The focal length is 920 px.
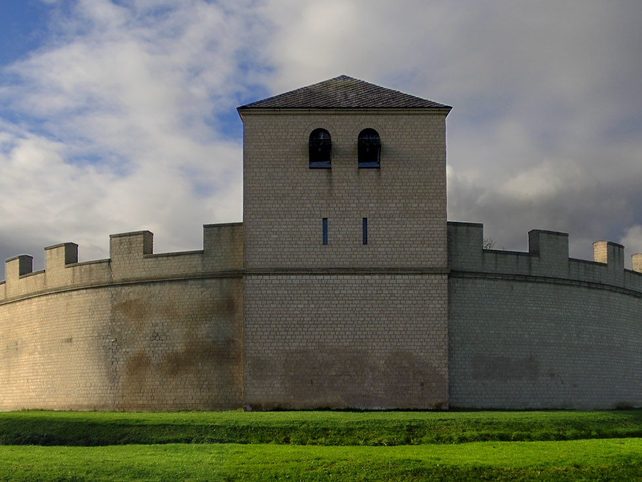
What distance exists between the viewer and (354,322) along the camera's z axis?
1137 inches

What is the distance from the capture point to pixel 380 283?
29143 mm

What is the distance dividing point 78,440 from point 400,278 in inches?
447

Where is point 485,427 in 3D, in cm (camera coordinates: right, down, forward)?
(425, 480, 2374)

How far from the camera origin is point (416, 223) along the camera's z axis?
97.0 feet

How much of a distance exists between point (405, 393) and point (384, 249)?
4586 mm

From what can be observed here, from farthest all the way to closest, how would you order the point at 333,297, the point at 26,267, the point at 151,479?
the point at 26,267
the point at 333,297
the point at 151,479

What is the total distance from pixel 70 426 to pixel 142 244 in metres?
8.37

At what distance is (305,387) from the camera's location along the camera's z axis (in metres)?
28.4

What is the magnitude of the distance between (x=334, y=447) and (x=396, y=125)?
12.8m

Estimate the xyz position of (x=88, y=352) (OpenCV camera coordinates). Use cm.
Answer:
(-797, 380, 3124)

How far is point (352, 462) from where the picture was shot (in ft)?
60.2

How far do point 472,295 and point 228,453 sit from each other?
12760 millimetres

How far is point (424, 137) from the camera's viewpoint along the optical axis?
30161mm

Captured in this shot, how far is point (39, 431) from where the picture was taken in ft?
78.5

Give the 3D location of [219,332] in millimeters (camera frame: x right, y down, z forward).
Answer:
(-3285, 2959, 29528)

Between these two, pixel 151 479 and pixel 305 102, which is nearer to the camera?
pixel 151 479

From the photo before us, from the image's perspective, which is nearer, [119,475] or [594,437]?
[119,475]

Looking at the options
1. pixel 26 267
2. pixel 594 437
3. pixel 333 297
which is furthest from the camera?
pixel 26 267

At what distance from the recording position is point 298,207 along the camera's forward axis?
29491 mm

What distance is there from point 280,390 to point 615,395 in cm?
1243

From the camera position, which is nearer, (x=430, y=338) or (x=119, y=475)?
(x=119, y=475)

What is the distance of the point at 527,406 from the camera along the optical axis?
98.8ft
